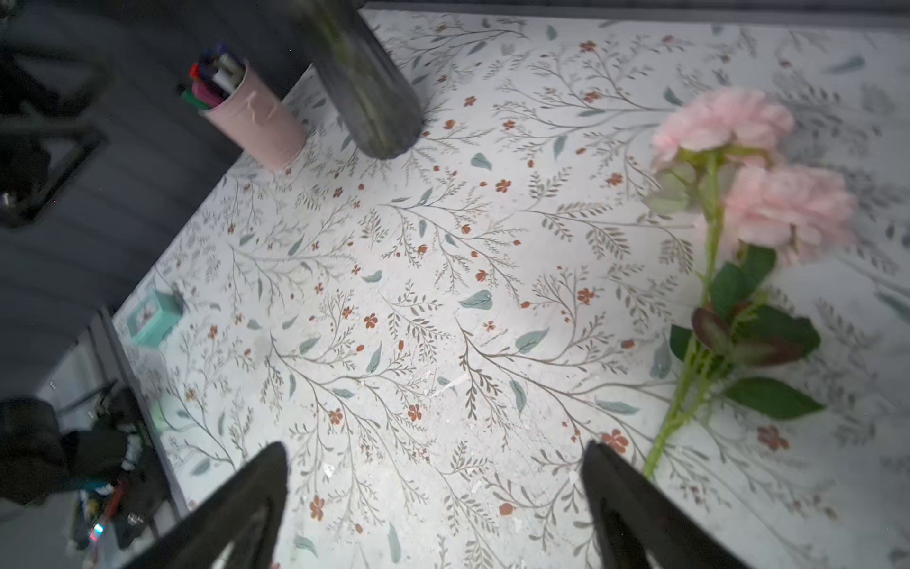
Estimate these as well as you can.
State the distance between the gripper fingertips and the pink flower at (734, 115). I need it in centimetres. I'd put it at 27.4 centimetres.
